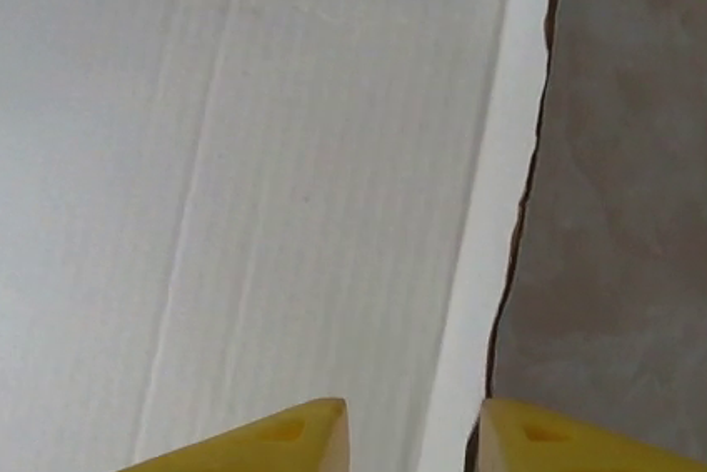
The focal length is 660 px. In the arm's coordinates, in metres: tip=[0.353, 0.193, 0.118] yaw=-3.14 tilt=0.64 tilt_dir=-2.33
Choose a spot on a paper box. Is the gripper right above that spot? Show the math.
Paper box: at (217, 189)
Spot straight below the gripper: (240, 305)
Gap right in the image ≈ -0.007 m
Gap up in the image ≈ 0.034 m
Image right, in the arm's axes = (cos(yaw), sin(yaw)) = (cos(-3.14), sin(-3.14)) = (-1.000, -0.002)
Image up, in the arm's axes = (-sin(yaw), cos(yaw)) = (0.002, -1.000)
Move = gap right × image right + gap up × image up = -0.007 × (-1.000, -0.002) + 0.034 × (0.002, -1.000) = (0.007, -0.034) m
New position = tip + move = (0.353, 0.193) + (0.007, -0.034) = (0.360, 0.159) m
Distance to move = √(0.007² + (-0.034)²) = 0.035 m
Lined up (within 0.02 m)? 0.035 ≥ 0.02, so no
